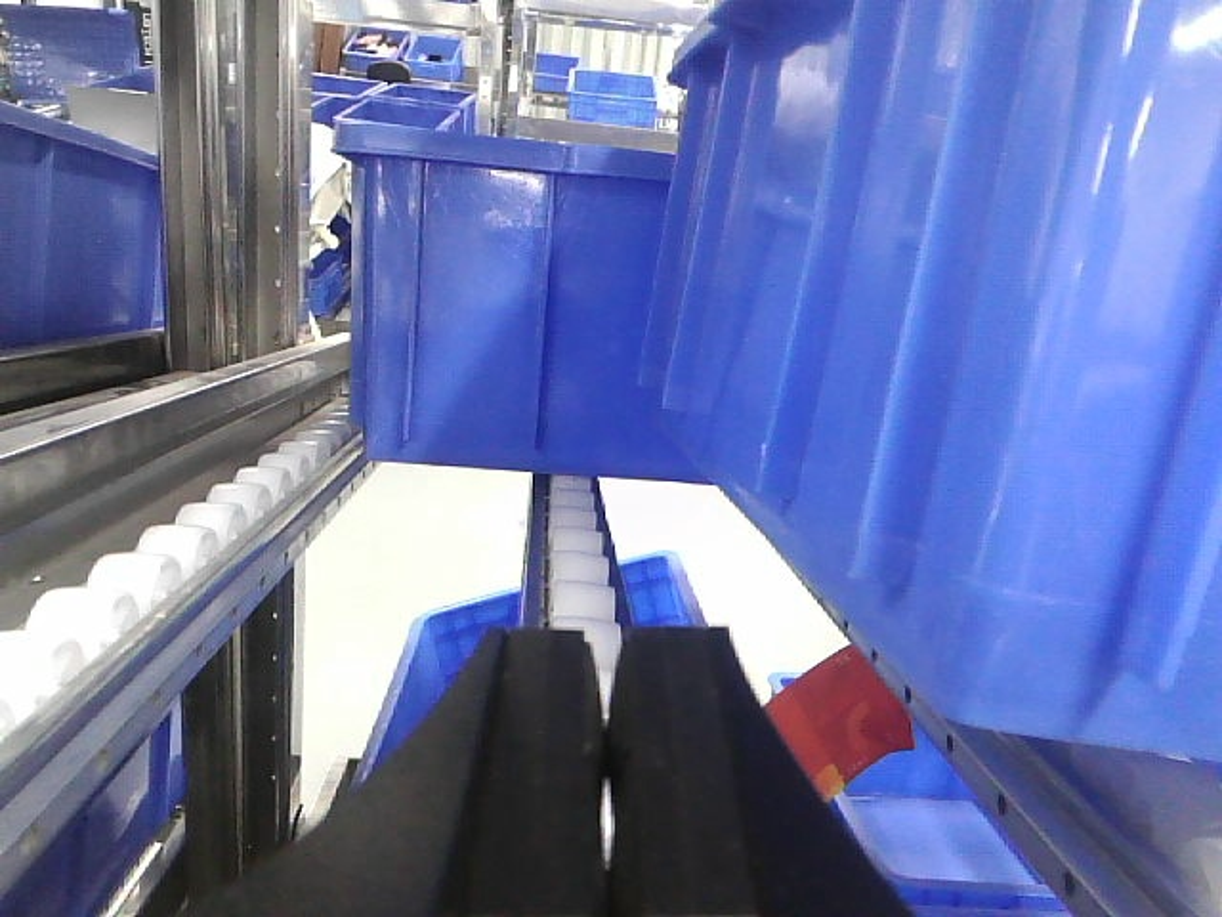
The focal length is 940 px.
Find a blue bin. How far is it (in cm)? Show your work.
Position in the image: (503, 256)
Edge pixels: (505, 139), (527, 468)
Span in pixels = √((527 − 505)² + (468 − 139)²) = 330 px
Actual span ≈ 17.6 cm
Distance from the camera = focal length × actual span / span in pixels = 940 × 17.6 / 330 = 50.1 cm
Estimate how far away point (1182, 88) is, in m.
0.160
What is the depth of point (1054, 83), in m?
0.172
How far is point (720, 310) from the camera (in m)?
0.378
